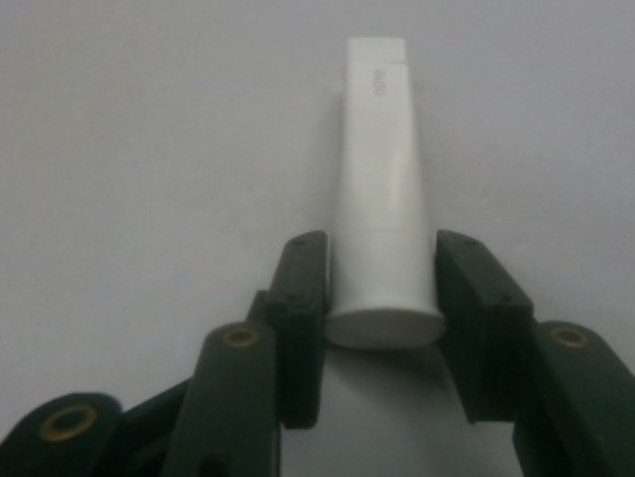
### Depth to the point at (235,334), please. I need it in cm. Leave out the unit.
7.0

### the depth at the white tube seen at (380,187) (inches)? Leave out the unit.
3.3

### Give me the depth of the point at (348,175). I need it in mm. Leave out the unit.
86

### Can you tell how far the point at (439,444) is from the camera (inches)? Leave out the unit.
3.8

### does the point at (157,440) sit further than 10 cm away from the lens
No

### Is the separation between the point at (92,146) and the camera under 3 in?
No

